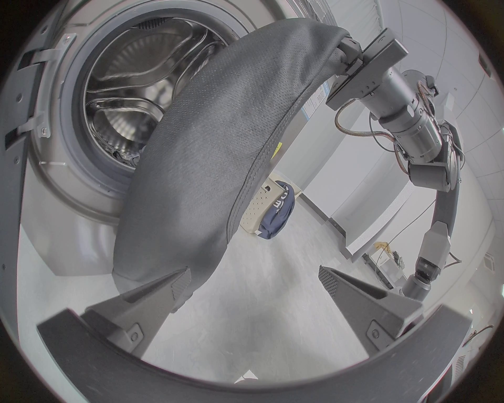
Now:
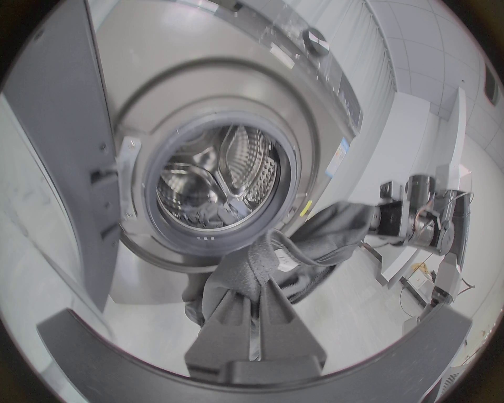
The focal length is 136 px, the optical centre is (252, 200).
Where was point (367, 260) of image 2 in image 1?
[332, 234]
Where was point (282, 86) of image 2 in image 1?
out of view
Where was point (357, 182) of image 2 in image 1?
[328, 158]
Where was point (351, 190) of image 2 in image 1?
[321, 165]
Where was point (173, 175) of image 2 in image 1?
[120, 115]
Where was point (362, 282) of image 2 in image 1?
[328, 253]
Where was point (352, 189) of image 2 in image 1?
[323, 164]
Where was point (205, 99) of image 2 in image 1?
out of view
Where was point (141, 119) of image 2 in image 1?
moved
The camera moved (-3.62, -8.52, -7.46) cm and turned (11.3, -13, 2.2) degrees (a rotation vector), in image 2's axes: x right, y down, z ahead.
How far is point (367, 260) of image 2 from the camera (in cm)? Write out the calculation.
Match in image 1: (332, 234)
Lens distortion: too large to triangulate
Depth by eye ≈ 153.5 cm
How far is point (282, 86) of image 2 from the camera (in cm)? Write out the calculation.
Match in image 1: out of view, so can't triangulate
Depth by eye ≈ 18.1 cm
